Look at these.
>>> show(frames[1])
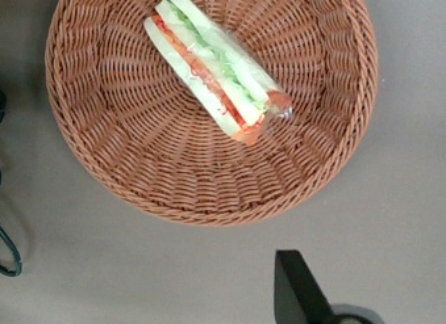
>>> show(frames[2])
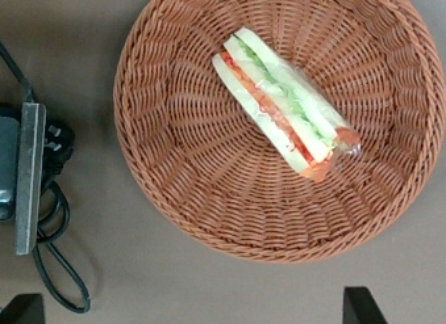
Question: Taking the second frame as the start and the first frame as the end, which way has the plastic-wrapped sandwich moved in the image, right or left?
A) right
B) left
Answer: B)

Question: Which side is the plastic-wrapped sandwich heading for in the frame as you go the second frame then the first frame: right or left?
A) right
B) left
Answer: B)

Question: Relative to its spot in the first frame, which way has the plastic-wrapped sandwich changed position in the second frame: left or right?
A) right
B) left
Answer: A)

